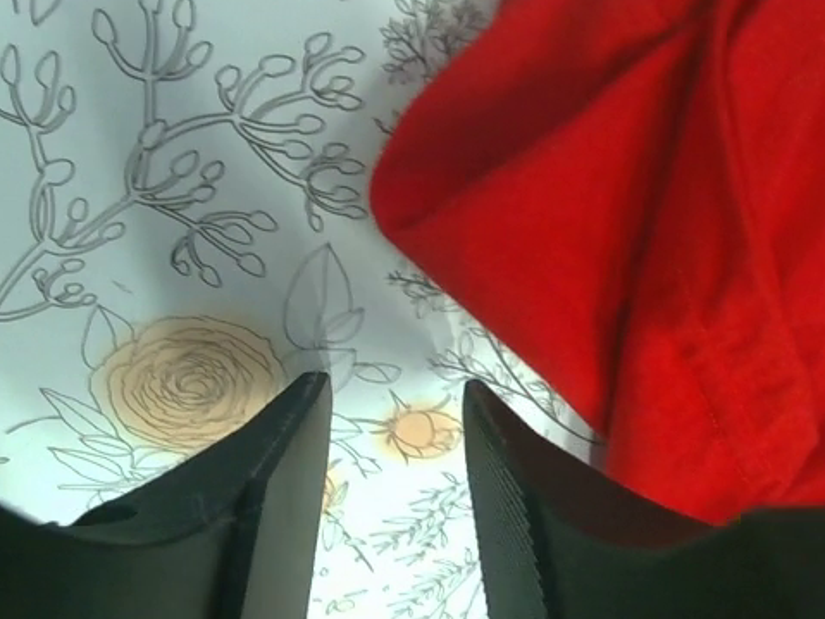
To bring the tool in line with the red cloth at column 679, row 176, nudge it right.
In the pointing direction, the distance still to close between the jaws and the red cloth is 0.9 inches.
